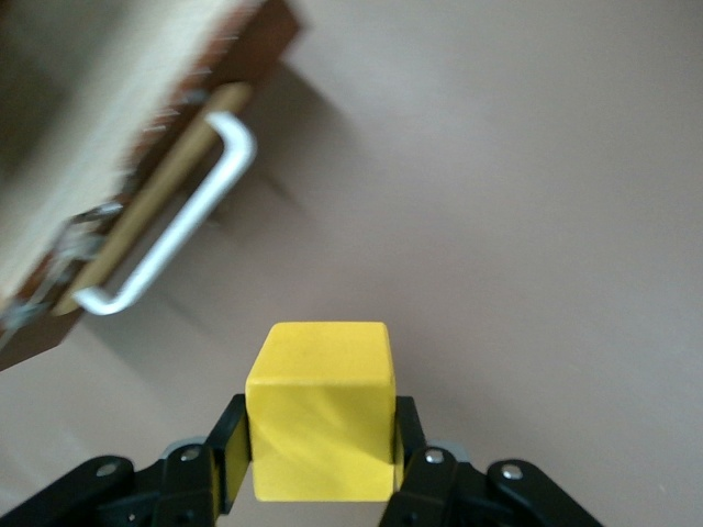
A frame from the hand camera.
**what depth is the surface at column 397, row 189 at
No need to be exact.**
Close to 41 cm.

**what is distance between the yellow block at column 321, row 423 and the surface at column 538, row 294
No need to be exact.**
roughly 33 cm

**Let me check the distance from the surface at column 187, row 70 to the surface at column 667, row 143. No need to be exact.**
~40 cm

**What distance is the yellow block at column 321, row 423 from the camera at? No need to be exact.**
Looks like 14 cm.

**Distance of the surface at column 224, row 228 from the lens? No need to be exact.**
44 cm from the camera.

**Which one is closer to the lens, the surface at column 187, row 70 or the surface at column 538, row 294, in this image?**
It looks like the surface at column 187, row 70 is nearer.

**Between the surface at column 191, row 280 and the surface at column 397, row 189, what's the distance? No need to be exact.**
Somewhere around 23 cm.

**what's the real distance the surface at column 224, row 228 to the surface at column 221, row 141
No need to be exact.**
It comes to 15 cm.

